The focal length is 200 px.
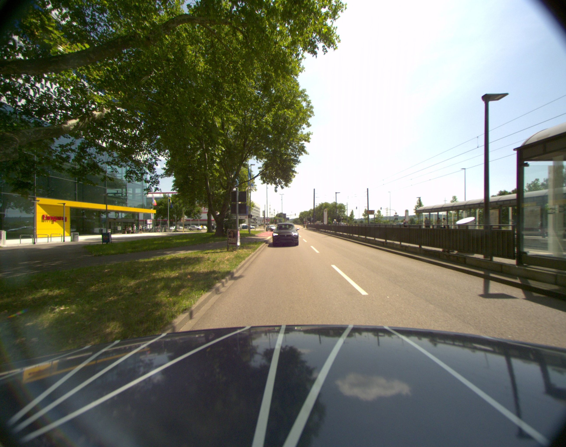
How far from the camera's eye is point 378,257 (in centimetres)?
903

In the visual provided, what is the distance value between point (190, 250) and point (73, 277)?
7.07 m

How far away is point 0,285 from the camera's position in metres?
5.36

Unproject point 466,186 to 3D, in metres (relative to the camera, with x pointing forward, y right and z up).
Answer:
(39.49, 36.14, 7.86)

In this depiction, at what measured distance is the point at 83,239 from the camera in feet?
85.1

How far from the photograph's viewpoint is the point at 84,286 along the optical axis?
4.95 m

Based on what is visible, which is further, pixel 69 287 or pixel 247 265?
pixel 247 265

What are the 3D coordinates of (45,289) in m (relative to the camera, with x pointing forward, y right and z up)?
(4.58, -5.49, -1.47)

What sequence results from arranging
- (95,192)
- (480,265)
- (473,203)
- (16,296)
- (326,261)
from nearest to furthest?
(16,296), (480,265), (326,261), (473,203), (95,192)

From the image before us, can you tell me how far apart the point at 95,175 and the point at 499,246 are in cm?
1767

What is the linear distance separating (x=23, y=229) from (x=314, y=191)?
65189 mm

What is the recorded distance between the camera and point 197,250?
13036 millimetres

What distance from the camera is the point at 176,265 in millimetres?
7673

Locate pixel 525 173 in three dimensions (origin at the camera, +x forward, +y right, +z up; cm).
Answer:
(461, 560, 122)

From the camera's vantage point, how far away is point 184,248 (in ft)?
46.9

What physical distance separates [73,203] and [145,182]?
89.2 feet

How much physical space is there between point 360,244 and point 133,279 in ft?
40.3

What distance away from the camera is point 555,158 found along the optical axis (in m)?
4.09

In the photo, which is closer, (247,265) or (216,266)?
(216,266)

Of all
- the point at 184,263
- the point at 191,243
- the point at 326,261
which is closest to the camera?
the point at 184,263

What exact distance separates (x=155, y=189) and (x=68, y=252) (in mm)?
8314

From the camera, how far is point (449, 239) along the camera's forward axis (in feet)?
22.0

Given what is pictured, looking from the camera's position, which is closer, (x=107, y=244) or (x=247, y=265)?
(x=247, y=265)
